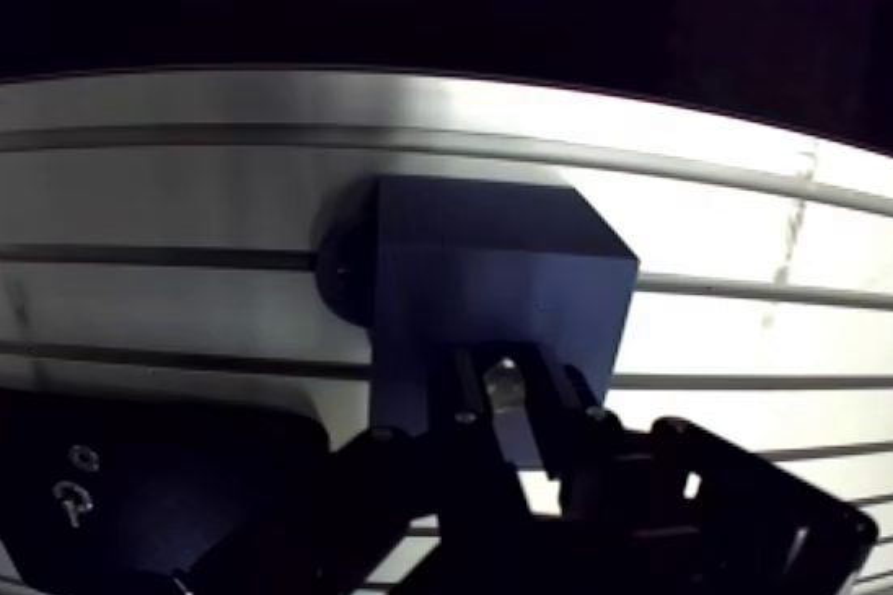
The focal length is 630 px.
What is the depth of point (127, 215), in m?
0.231
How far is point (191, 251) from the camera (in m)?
0.243
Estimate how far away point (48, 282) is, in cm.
24.5
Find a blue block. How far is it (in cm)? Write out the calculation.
Location: (509, 266)
Opposite edges: (374, 303), (627, 313)
Span in the image = √((627 − 374)² + (313 − 303)²) = 253 px
Real span ≈ 7.3 cm
Depth = focal length × real span ÷ span in the image = 630 × 7.3 ÷ 253 = 18.2 cm
